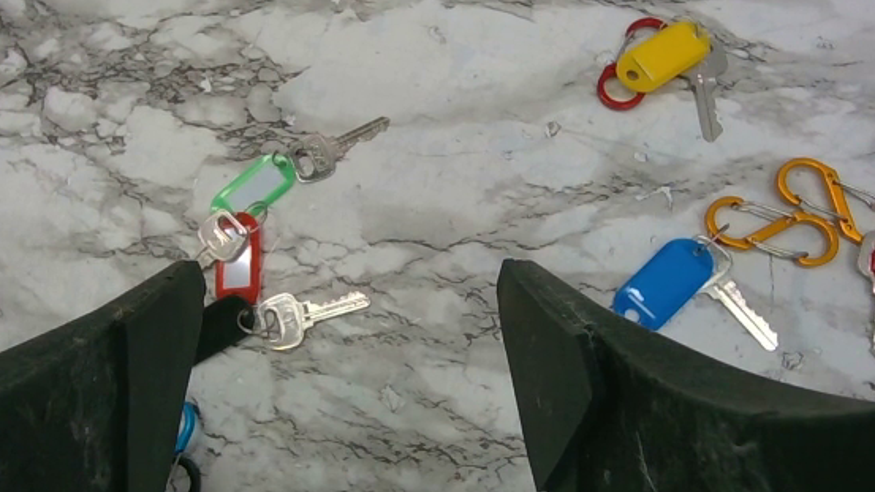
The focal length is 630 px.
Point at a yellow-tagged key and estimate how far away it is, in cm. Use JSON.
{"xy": [679, 46], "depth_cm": 28.7}
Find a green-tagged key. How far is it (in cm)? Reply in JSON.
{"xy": [268, 177], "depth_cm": 31.4}
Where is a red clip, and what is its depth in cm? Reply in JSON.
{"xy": [647, 22], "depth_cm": 30.1}
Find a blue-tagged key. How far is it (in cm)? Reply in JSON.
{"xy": [679, 271], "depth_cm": 26.0}
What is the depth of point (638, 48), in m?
0.289
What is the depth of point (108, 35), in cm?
36.5
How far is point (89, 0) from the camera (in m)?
0.377
